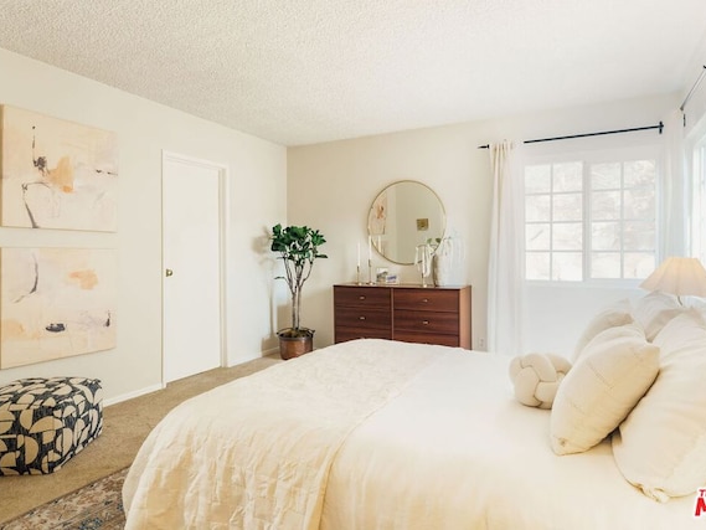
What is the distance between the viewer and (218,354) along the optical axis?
14.9 feet

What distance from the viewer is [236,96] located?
3623 mm

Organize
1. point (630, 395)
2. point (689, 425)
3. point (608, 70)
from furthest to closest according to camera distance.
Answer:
point (608, 70) > point (630, 395) > point (689, 425)

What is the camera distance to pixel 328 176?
515 centimetres

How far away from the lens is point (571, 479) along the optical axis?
43.7 inches

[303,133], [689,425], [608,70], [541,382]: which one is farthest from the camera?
[303,133]

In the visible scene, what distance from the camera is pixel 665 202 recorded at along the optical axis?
349 cm

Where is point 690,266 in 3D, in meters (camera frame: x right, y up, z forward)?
(1.70, -0.01, 2.16)

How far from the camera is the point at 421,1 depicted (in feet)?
7.45

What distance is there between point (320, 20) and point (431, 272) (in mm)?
2664

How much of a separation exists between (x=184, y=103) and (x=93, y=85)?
0.70 meters

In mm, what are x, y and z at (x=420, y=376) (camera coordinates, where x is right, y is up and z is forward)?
(315, -524, 2021)

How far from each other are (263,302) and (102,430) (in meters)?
2.39

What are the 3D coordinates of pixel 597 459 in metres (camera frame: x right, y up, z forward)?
(0.68, -0.54, 1.20)

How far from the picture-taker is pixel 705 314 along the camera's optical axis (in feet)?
5.81

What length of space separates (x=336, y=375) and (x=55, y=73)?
117 inches

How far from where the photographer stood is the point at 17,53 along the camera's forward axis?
2.88 m

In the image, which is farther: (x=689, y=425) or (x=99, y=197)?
(x=99, y=197)

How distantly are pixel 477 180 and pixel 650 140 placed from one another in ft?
4.83

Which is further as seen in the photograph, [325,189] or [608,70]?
[325,189]

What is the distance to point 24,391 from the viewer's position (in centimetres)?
249

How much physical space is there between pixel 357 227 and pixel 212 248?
161 cm

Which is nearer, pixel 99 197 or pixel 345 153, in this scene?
pixel 99 197
